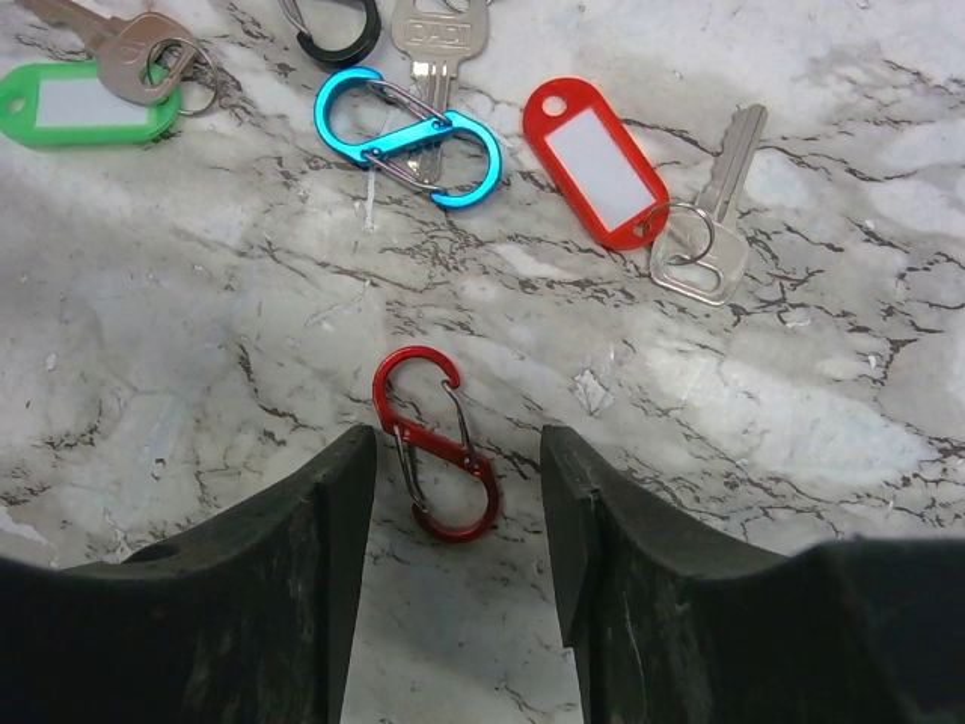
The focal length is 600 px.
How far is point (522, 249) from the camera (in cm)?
15.3
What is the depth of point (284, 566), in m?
0.078
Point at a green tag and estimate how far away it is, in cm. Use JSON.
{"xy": [55, 104], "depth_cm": 15.4}
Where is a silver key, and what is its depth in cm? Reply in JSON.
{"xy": [125, 46], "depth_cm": 15.3}
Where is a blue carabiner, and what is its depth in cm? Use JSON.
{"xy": [433, 127], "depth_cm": 14.7}
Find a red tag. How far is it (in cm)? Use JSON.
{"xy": [600, 172], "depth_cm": 15.1}
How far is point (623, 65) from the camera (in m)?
0.153
